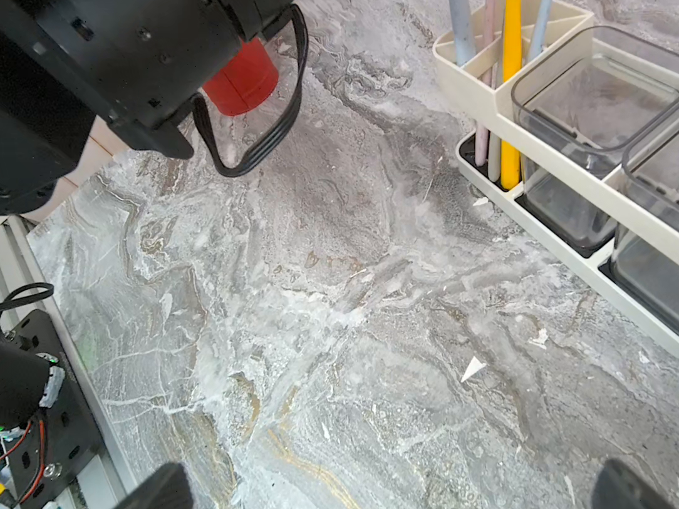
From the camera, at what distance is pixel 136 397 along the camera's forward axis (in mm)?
403

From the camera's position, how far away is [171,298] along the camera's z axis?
44.6 cm

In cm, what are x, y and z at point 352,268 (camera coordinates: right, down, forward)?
(1.4, 1.1, 37.0)

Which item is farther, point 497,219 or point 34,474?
point 34,474

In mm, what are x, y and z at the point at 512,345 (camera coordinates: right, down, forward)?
(122, 59, 281)

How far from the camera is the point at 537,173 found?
11.21 inches

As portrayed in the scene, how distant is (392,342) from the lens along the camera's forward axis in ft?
1.055

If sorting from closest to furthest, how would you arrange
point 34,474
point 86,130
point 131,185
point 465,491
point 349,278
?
point 86,130, point 465,491, point 349,278, point 34,474, point 131,185

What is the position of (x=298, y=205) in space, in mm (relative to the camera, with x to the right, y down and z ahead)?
(-39, -47, 437)

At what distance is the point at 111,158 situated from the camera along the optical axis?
63.7 cm

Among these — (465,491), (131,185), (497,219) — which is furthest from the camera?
(131,185)

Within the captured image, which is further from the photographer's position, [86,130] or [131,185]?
[131,185]

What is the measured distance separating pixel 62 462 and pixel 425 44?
0.522m

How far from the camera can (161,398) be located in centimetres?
38.9

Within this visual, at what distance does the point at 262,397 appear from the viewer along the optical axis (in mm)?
347

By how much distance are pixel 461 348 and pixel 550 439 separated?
0.258 feet

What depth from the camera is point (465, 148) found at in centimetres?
36.0

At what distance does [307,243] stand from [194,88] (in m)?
0.249

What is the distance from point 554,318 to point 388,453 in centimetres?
14.4

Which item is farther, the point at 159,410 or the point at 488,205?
the point at 159,410

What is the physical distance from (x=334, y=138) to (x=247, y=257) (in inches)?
5.99

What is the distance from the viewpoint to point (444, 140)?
39.8 cm

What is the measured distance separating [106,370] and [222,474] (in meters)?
0.177
